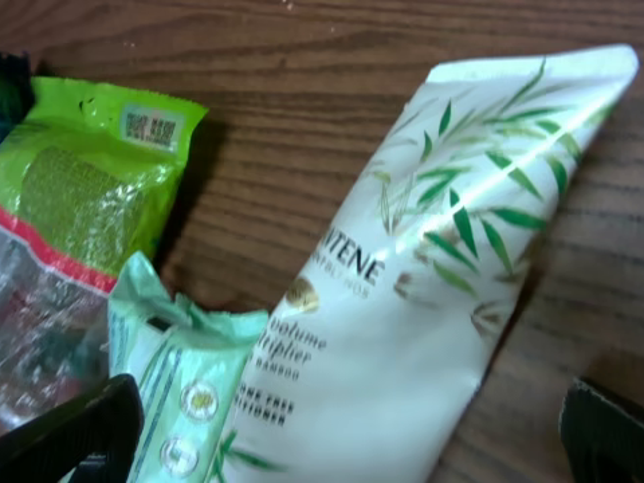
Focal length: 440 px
- depth reading for the spot at pixel (328, 85): 0.173 metres
- sensor-to-spot at pixel (385, 295) distance: 0.109 metres
- farther from viewpoint the spot at pixel (168, 19) vs the spot at pixel (372, 379): the spot at pixel (168, 19)
